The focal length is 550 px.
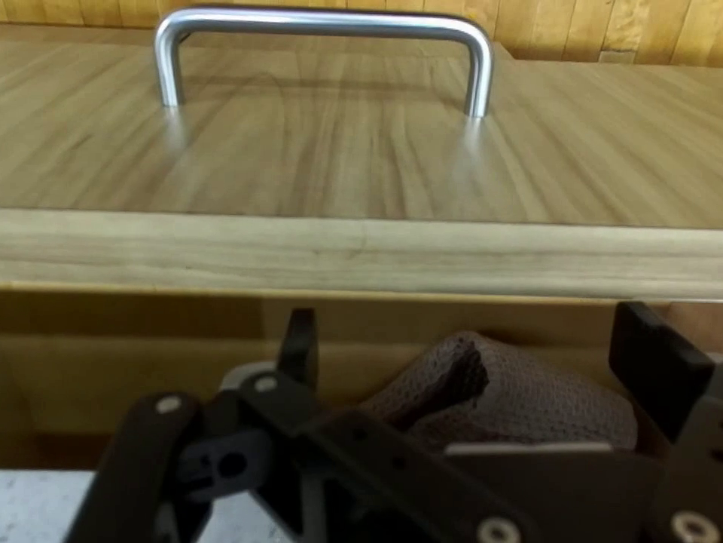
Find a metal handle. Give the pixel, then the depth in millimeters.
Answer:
(327, 22), 164 millimeters

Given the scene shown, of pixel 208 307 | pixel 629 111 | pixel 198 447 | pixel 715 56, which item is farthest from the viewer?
pixel 715 56

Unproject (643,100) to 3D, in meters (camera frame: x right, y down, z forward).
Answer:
(0.106, -0.064, 0.209)

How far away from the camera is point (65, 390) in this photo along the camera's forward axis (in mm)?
299

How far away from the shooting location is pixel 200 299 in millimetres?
266

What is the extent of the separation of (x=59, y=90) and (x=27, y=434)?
0.206m

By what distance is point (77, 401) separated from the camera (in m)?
0.303

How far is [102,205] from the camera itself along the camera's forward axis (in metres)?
0.124

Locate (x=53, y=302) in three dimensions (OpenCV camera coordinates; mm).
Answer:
(-149, 15, 267)

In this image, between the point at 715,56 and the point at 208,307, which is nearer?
the point at 208,307

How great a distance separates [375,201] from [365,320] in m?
0.158

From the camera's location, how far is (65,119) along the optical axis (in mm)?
164

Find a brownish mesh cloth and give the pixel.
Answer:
(537, 396)

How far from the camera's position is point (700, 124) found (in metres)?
0.190

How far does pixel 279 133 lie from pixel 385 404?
0.183m

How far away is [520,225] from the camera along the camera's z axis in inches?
4.97

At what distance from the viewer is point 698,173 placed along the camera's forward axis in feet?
0.508

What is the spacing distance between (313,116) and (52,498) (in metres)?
0.132

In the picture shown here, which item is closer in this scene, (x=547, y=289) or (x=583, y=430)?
(x=547, y=289)
